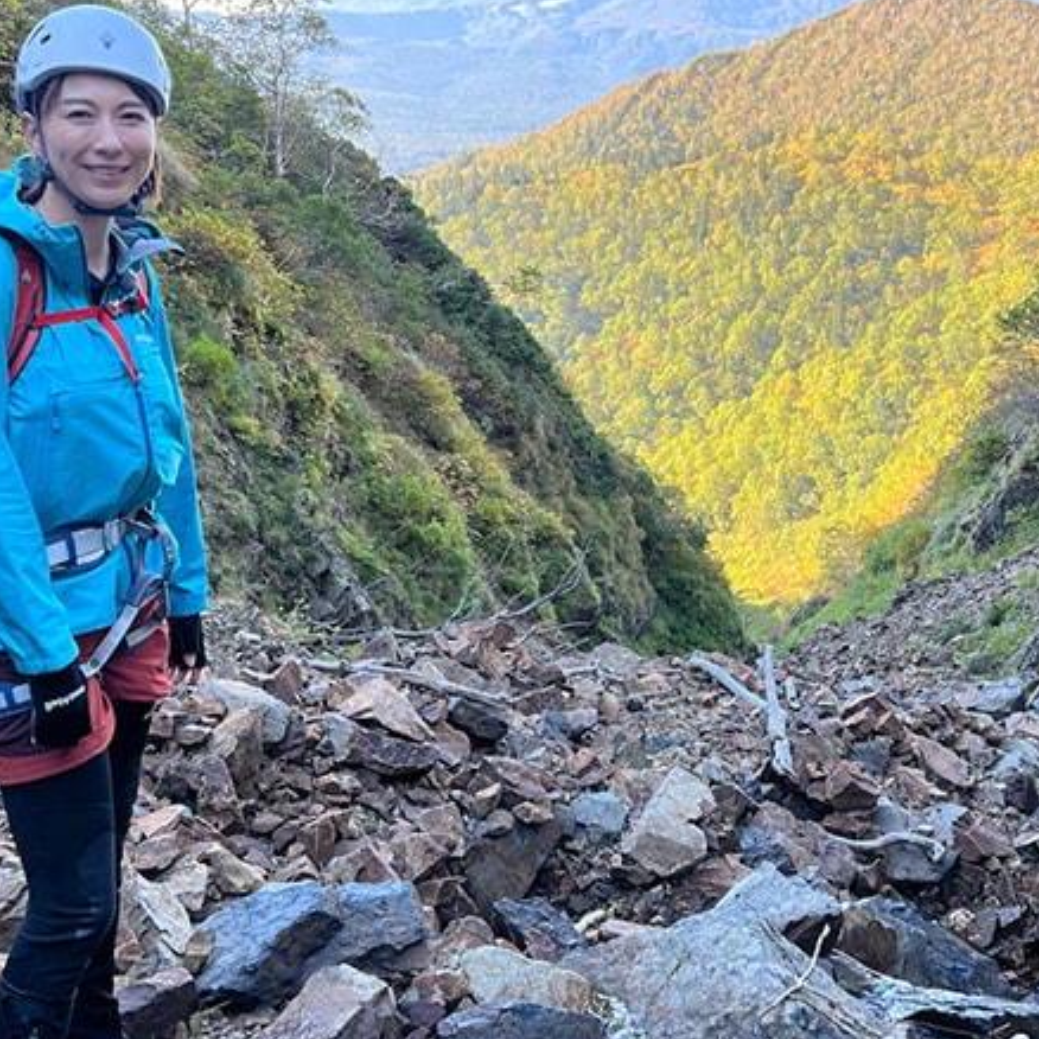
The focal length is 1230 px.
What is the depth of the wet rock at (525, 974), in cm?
338.5
